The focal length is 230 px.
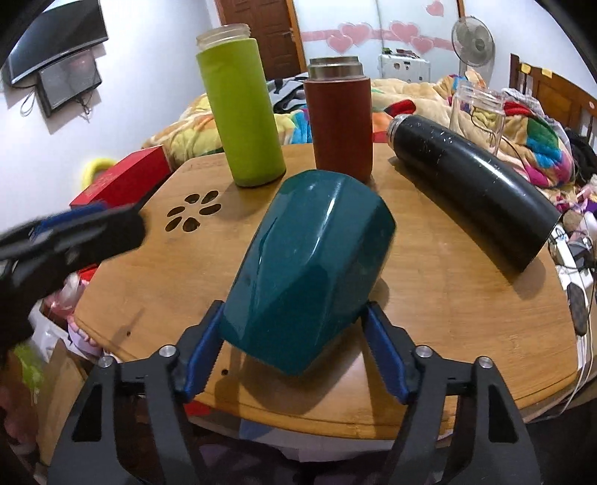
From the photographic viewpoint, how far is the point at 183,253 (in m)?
0.198

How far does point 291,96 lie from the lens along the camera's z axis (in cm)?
63.5

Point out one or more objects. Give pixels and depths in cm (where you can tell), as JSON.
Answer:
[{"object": "round wooden table", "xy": [448, 299], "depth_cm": 12.7}, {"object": "clear glass jar", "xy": [478, 112]}, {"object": "dark teal faceted cup", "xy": [310, 269], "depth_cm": 8.5}, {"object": "green bottle", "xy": [239, 112], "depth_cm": 18.8}, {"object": "black flask", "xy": [470, 187], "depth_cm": 14.5}, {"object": "brown-red flask", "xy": [340, 116], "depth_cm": 16.8}]

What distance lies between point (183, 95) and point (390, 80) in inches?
66.87

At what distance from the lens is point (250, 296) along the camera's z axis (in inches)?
3.58

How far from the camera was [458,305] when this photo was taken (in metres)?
0.122

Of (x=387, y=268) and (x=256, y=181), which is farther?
(x=256, y=181)

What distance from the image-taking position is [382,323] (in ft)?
0.304

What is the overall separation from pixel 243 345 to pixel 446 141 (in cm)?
22.6

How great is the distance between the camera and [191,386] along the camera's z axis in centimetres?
6.2

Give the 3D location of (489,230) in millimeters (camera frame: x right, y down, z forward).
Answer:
(166, -15, 141)

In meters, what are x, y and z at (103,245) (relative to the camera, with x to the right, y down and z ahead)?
(-0.068, -0.001, 0.062)

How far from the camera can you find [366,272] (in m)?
0.100

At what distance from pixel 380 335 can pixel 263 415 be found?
0.077 meters

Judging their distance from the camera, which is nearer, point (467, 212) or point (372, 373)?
point (372, 373)

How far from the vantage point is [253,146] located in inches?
8.46

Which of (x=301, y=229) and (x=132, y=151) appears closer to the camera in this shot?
(x=301, y=229)

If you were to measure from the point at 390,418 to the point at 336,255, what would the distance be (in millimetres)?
92
